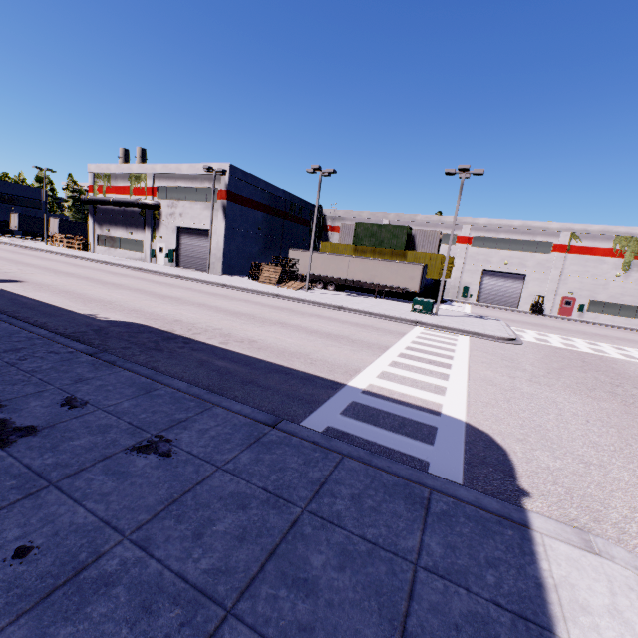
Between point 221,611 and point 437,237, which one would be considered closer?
point 221,611

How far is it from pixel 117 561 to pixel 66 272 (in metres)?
25.3

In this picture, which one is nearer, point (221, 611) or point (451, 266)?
point (221, 611)

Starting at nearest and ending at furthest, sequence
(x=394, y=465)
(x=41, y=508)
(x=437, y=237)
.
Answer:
(x=41, y=508), (x=394, y=465), (x=437, y=237)

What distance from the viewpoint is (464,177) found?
21.4 meters

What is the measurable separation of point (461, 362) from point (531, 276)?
3623 centimetres

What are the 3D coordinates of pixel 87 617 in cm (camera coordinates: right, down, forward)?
(-171, 220, 235)

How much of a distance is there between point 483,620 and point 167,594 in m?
2.63

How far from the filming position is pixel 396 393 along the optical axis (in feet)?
26.7

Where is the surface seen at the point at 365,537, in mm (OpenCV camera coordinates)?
(488, 2306, 3361)

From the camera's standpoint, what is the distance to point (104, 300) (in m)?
14.6

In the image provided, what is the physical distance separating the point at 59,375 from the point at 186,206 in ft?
108

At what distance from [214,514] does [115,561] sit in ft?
2.99

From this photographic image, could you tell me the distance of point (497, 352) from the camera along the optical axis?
14.6m

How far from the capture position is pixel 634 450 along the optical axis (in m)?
6.75

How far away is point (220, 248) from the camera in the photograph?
108ft

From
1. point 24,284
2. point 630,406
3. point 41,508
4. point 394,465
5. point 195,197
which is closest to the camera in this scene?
point 41,508

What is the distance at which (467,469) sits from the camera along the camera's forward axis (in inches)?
208

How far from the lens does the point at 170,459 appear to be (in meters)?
4.18

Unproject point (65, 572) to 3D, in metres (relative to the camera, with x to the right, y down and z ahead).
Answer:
(-2.10, 2.10, 2.63)

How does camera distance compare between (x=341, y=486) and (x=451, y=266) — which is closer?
(x=341, y=486)

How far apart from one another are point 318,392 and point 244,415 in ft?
7.99

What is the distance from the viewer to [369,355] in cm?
1133
